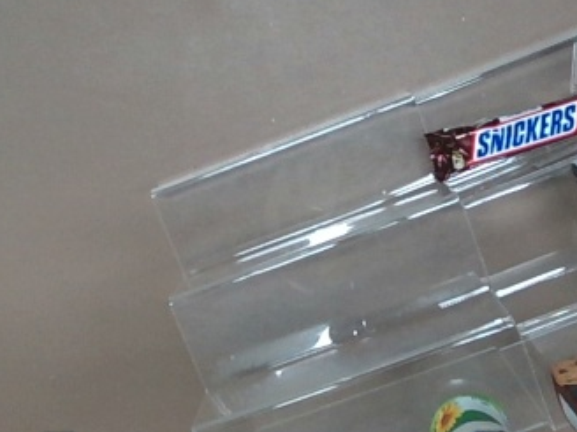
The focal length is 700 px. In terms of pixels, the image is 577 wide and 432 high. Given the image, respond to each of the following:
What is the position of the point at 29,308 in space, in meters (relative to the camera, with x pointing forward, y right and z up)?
(0.614, -0.221, -0.079)

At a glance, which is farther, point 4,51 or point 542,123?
point 4,51

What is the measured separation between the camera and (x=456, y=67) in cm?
56.1

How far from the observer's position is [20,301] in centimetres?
61.3

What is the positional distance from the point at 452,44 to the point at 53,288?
1.291ft

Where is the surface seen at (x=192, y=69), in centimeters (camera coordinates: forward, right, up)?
(57.6, -7.8, 12.1)

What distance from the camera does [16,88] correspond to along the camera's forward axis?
1.926ft

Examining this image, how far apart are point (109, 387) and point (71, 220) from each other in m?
0.15

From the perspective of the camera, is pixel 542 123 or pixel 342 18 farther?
pixel 342 18

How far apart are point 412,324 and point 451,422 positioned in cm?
12.0

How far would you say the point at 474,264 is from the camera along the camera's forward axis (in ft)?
1.60

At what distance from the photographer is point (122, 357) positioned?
618 mm

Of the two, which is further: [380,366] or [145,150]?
[145,150]

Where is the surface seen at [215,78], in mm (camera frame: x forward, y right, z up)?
(576, -60, 114)

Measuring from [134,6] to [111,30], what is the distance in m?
0.03

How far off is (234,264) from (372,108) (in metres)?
0.17

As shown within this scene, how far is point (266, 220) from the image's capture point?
58.8cm

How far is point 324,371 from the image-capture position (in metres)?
0.55

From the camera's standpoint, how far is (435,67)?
1.846ft

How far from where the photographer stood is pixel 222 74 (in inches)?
22.65

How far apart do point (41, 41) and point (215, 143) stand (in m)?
0.16
